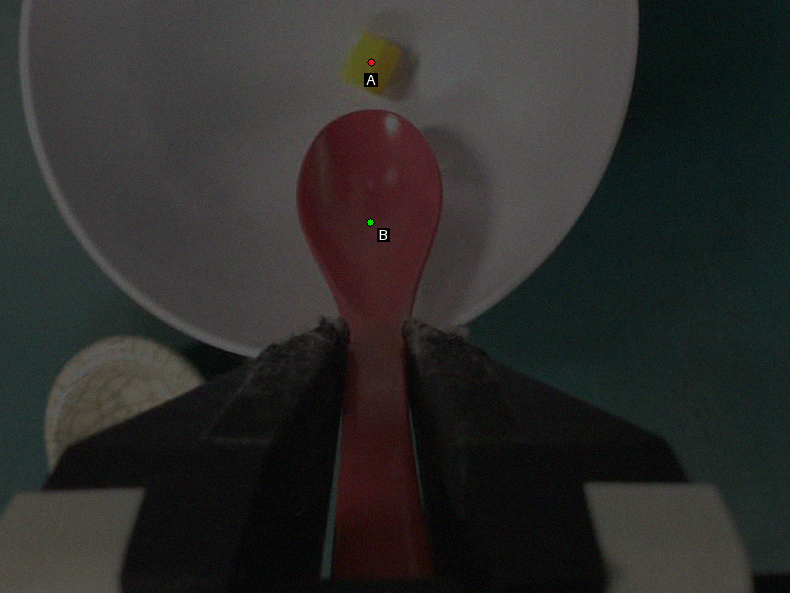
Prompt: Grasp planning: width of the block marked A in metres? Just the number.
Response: 0.013

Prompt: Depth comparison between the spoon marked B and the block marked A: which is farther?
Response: block

